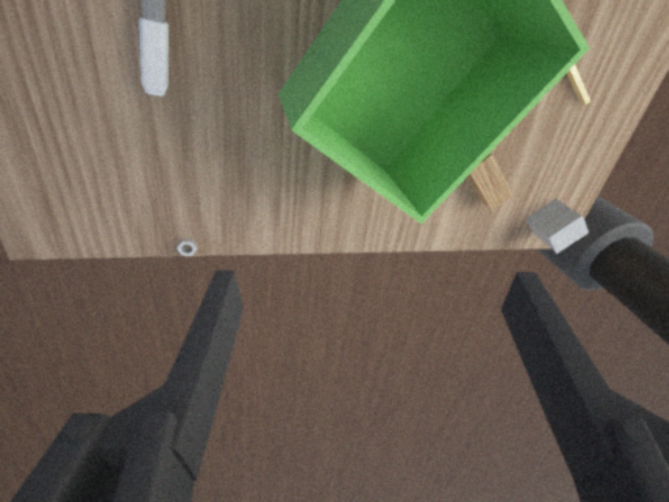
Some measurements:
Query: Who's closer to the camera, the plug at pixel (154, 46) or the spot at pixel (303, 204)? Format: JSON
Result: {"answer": "plug at pixel (154, 46)"}
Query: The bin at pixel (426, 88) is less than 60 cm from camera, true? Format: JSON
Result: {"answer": true}
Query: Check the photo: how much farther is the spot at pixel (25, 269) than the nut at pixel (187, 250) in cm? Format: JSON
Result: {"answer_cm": 98.2}
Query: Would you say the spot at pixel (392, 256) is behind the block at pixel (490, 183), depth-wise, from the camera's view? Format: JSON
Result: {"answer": true}
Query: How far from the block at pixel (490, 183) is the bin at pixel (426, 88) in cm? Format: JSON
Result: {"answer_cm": 9.9}
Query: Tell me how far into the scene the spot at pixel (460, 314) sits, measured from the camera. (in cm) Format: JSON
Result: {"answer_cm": 192.3}
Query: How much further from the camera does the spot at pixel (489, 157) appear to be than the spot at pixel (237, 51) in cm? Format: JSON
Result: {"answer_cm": 6.4}
